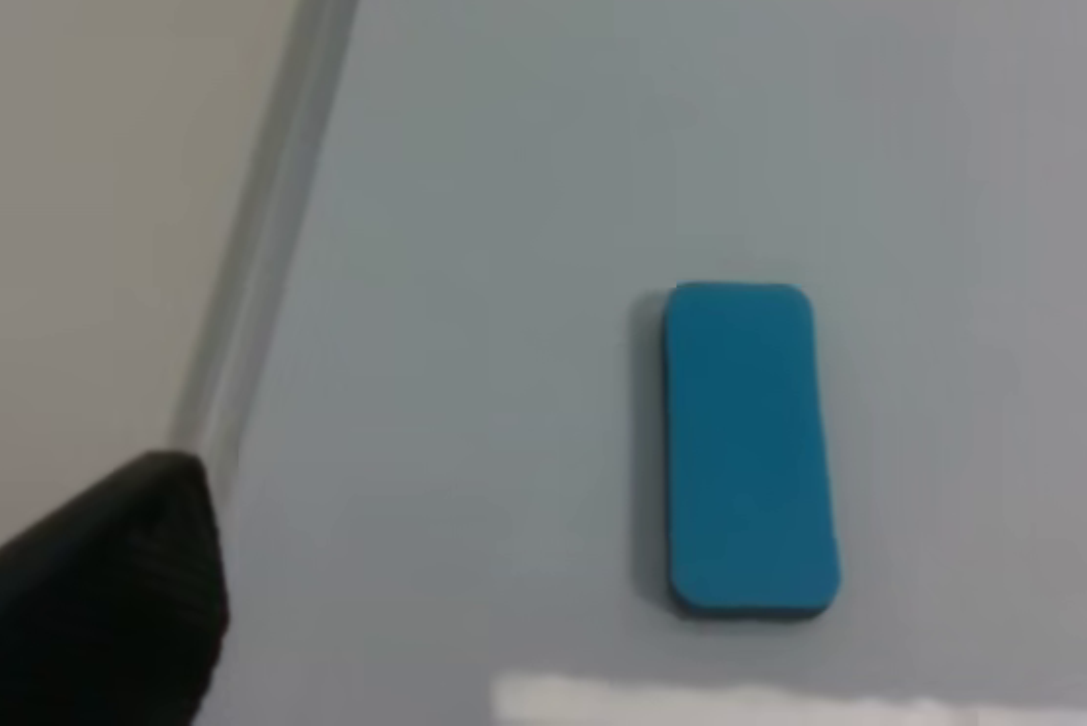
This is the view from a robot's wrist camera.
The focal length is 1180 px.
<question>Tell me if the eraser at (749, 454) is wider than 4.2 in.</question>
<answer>no</answer>
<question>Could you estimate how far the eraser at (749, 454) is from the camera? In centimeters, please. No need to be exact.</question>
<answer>34 cm</answer>
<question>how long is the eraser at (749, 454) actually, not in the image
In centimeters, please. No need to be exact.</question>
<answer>10 cm</answer>
